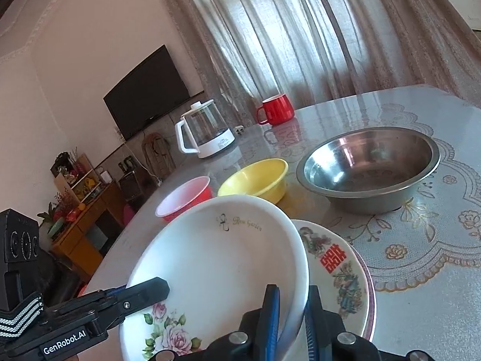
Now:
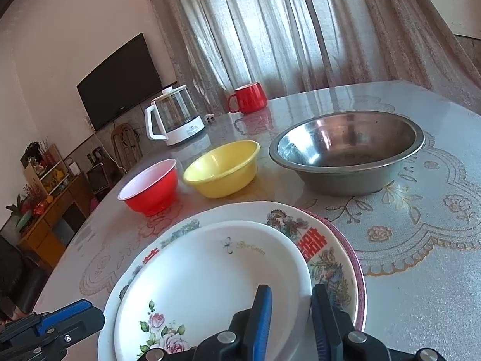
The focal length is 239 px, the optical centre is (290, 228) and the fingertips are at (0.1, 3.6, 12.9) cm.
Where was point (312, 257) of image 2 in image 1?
[334, 269]
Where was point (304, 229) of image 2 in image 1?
[328, 245]
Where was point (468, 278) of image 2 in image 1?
[474, 295]
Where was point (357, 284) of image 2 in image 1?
[368, 294]
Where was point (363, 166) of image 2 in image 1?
[381, 190]
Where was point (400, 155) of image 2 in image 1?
[417, 177]
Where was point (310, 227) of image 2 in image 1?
[333, 243]
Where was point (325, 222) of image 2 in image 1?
[347, 240]
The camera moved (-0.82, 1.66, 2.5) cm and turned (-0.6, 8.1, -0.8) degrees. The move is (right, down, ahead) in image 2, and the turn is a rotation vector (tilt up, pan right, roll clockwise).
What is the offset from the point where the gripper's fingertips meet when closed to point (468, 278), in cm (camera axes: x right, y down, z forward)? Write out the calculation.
Same point in image 1: (474, 295)
Lens distortion: too large to triangulate
Depth by eye ≈ 14.2 cm
Right of the camera ≈ 13.6 cm
Down from the camera ≈ 3.9 cm
Offset = (right, down, depth) - fingertips = (13.6, 3.9, 14.2) - (0.1, 3.6, 12.9) = (13.5, 0.3, 1.3) cm
Between the fingers? no
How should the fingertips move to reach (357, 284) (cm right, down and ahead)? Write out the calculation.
Same point in image 1: (368, 294)
Lens distortion: too large to triangulate
Depth by eye ≈ 12.3 cm
Right of the camera ≈ 3.6 cm
Down from the camera ≈ 3.1 cm
Offset = (right, down, depth) - fingertips = (3.6, 3.1, 12.3) - (0.1, 3.6, 12.9) = (3.5, -0.5, -0.6) cm
Between the fingers? maybe
